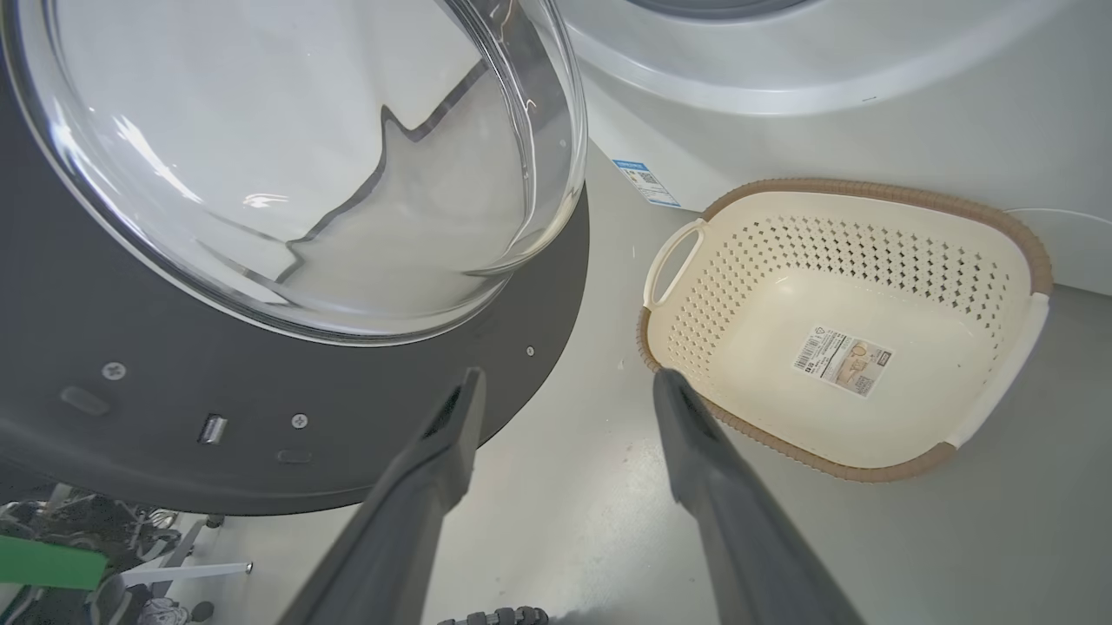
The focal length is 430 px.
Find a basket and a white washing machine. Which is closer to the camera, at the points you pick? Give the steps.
Basket: at (843, 319), depth: about 46.5 cm
White washing machine: at (940, 94), depth: about 25.0 cm
Comparison: 25.0 < 46.5
Closer: white washing machine
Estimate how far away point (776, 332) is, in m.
0.512
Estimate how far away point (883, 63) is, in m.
0.271
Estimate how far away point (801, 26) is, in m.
0.286
